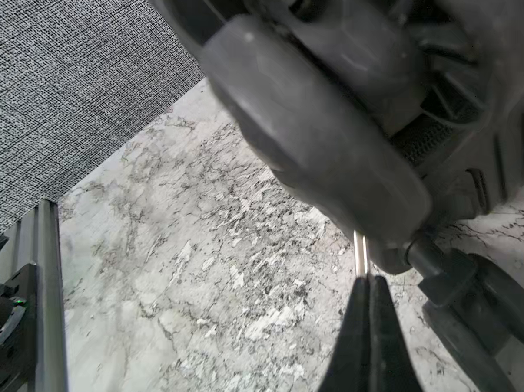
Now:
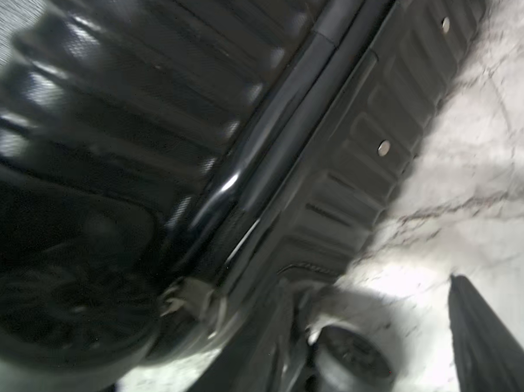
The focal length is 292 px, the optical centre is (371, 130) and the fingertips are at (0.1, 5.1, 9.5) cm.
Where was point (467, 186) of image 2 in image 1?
out of view
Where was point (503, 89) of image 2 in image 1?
out of view
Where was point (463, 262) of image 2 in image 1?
out of view
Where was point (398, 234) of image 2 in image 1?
[515, 225]
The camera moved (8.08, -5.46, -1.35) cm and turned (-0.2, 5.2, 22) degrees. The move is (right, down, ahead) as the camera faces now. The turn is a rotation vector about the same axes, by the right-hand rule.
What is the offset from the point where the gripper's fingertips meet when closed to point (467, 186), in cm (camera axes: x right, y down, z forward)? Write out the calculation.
In image 1: out of view, so can't triangulate
Depth by eye ≈ 22.1 cm
Right of the camera ≈ 7.3 cm
Down from the camera ≈ 4.0 cm
From the fingertips = (right, down, depth) - fingertips = (7.3, 4.0, 22.1) - (0.1, 5.1, 9.5) = (7.2, -1.1, 12.6) cm
Between the fingers? no
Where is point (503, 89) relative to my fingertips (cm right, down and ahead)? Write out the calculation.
In image 1: out of view, so can't triangulate
Depth by eye ≈ 24.4 cm
Right of the camera ≈ 11.1 cm
Down from the camera ≈ -3.2 cm
From the fingertips = (right, down, depth) - fingertips = (11.1, -3.2, 24.4) - (0.1, 5.1, 9.5) = (11.0, -8.3, 14.9) cm
Between the fingers? no
